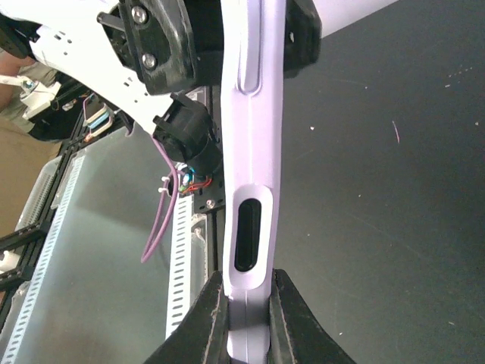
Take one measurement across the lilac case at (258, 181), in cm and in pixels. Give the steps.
Physical size ≈ 1.3 cm
Edge pixels: (225, 181), (280, 182)
Size in the image = √((280 - 225)² + (182 - 181)²) = 55 px
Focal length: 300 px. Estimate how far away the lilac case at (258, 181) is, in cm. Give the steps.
Distance from the camera = focal length · physical size / size in the image = 300 · 1.3 / 55 = 7.1 cm
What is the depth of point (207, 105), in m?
0.687
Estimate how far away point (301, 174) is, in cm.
46.2
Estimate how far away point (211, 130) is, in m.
0.525
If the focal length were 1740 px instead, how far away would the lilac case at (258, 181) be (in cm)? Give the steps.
Distance from the camera = focal length · physical size / size in the image = 1740 · 1.3 / 55 = 41.1 cm
